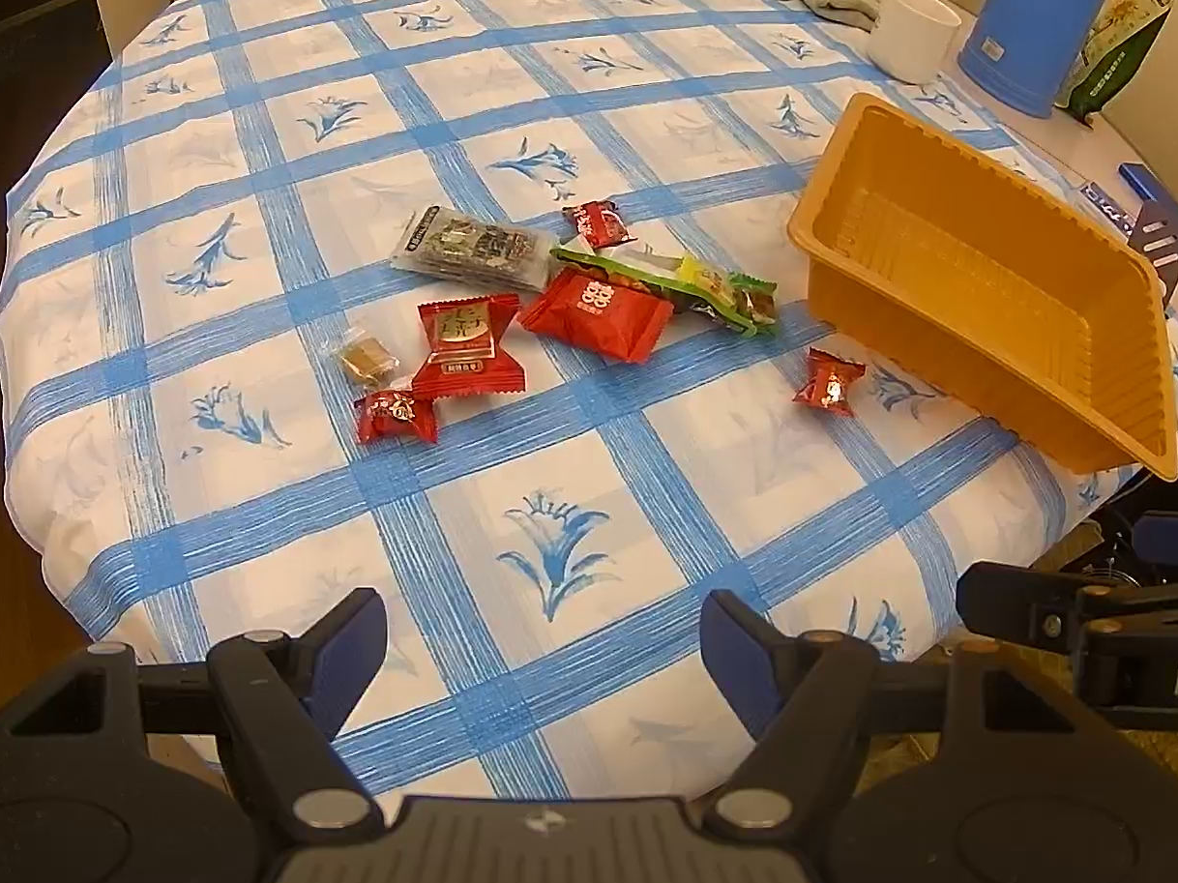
If the camera photo were rotated 180 degrees, which side of the red snack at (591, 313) would the small red candy at (387, 414) appear on: right or left?
Options: right | left
=> right
Sweeping your eyes across the image from right to left, which do you reach first, the small red candy at (387, 414) or the red snack?
Options: the small red candy | the red snack
=> the red snack
